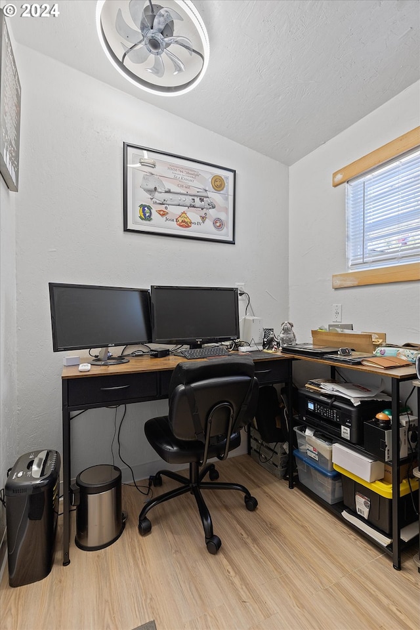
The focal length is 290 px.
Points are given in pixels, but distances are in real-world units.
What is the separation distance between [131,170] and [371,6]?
154cm

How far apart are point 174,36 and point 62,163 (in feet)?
3.18

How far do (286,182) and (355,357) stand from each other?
1828 mm

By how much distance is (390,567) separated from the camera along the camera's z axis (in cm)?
133

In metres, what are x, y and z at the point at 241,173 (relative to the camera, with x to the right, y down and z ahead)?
(0.27, -1.21, 2.46)

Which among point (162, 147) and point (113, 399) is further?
point (162, 147)

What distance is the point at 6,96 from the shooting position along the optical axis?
1324mm

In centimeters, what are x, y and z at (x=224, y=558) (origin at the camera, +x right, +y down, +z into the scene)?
(7, 118, 139)

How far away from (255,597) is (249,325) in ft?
5.08

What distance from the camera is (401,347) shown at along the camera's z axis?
65.8 inches

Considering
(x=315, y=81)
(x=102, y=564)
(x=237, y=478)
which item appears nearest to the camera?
(x=102, y=564)

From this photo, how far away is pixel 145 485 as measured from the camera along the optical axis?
2002 mm

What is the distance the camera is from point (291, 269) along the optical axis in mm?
2688

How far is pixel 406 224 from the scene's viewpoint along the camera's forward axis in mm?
1786

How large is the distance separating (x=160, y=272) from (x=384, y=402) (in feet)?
5.44

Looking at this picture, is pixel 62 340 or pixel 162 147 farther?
pixel 162 147

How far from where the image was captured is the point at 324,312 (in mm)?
2346

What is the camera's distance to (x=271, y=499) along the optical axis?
185cm

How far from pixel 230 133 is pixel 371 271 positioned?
154 cm

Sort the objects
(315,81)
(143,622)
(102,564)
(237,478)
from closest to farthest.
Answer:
1. (143,622)
2. (102,564)
3. (315,81)
4. (237,478)

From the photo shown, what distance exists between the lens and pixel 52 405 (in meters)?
1.83

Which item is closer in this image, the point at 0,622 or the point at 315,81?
the point at 0,622

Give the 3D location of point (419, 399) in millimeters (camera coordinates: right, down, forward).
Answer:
(953, 388, 1312)
